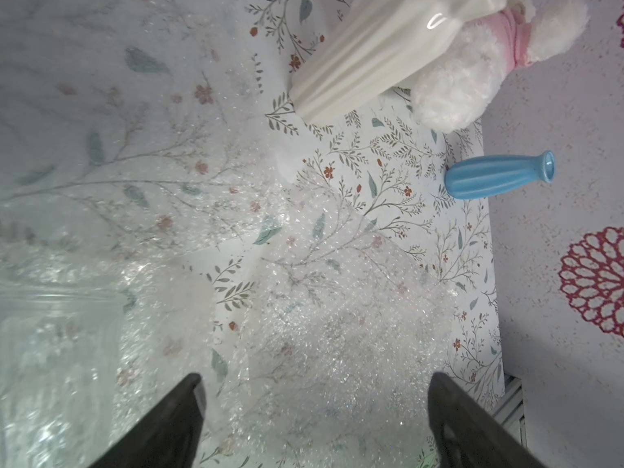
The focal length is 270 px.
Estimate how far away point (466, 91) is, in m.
0.253
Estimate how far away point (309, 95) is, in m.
0.252
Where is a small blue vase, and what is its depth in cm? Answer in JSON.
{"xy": [481, 177], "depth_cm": 39.1}
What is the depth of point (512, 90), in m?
0.519
